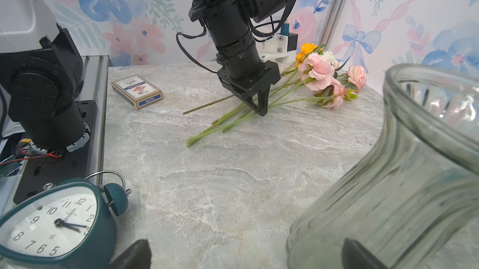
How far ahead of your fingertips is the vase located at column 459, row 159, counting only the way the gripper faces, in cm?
0.7

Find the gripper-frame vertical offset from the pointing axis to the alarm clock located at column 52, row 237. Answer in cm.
7.8 down

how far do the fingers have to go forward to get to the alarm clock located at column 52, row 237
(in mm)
69

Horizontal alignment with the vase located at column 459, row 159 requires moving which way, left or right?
right

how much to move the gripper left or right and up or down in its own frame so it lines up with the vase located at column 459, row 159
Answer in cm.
8.7 right and 4.2 up

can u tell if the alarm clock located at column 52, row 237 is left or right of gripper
left

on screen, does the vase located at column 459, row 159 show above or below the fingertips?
above

